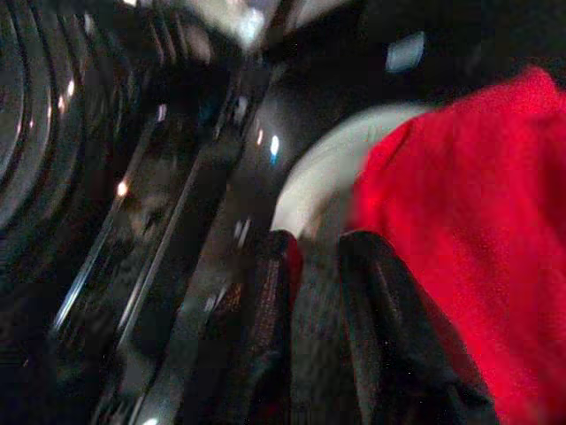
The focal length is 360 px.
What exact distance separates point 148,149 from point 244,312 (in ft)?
1.07

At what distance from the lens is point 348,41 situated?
0.37 metres

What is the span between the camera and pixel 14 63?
0.981 feet

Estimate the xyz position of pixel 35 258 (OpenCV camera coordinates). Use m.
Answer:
(-0.210, 0.038, 0.302)

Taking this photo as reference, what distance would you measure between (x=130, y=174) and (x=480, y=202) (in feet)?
1.01

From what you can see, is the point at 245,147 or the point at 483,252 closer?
the point at 483,252

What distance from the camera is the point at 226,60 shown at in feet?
1.27

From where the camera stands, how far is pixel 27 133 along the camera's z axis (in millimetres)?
301

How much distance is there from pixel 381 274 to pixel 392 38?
1.057ft

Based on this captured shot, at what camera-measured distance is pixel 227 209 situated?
1.329ft

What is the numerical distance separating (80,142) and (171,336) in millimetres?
207

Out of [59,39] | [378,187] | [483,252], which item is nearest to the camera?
[483,252]

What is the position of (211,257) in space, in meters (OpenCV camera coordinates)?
(-0.081, 0.048, 0.398)

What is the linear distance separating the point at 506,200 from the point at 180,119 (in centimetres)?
31.0

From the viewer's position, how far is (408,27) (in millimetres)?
314

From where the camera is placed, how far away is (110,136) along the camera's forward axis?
13.36 inches

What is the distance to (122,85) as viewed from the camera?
1.125 feet

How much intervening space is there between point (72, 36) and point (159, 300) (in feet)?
0.84

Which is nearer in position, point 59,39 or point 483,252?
point 483,252

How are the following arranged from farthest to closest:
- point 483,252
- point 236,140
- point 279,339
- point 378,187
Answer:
1. point 236,140
2. point 378,187
3. point 483,252
4. point 279,339

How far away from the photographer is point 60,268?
0.32 metres

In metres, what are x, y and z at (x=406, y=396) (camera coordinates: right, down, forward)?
(0.020, 0.030, 0.059)
